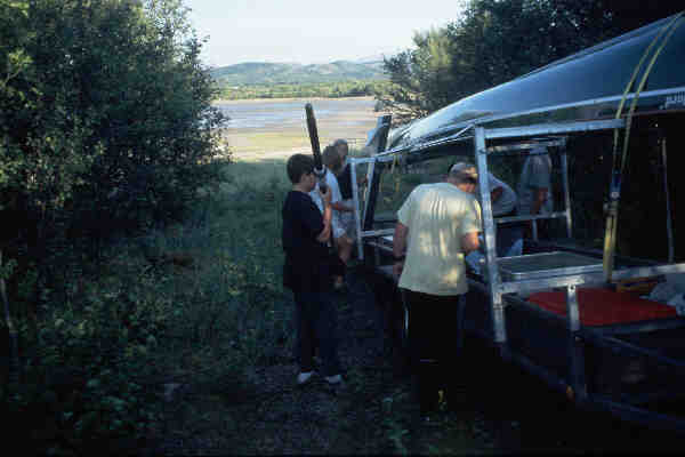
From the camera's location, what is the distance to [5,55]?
22.8ft

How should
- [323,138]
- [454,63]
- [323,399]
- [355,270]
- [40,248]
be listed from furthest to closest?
1. [323,138]
2. [454,63]
3. [355,270]
4. [40,248]
5. [323,399]

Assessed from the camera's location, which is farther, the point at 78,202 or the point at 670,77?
the point at 78,202

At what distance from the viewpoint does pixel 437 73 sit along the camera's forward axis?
2708 centimetres

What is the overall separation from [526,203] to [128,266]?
5684 mm

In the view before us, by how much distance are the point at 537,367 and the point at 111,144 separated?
7.64 metres

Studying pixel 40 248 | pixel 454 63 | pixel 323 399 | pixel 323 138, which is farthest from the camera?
pixel 323 138

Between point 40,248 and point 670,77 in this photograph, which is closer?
point 670,77

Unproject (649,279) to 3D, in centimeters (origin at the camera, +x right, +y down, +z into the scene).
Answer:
(255, 42, 463)

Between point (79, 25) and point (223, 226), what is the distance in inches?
224

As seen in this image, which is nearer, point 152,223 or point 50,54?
point 50,54

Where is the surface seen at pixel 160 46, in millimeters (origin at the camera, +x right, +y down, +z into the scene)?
(-3872, -3872, 11820)

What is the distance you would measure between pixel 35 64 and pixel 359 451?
6.70 meters

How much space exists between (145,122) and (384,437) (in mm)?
7390

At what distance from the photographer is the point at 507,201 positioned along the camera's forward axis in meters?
6.74

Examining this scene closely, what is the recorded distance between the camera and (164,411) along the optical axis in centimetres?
440

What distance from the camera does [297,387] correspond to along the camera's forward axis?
478 centimetres

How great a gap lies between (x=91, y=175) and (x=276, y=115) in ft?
171

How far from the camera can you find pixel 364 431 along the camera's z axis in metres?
3.95

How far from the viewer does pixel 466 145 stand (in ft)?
16.8

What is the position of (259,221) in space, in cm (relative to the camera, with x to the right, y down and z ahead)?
(-208, -19, 1400)

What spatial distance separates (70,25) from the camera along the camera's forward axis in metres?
8.05

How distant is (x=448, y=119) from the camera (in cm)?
625
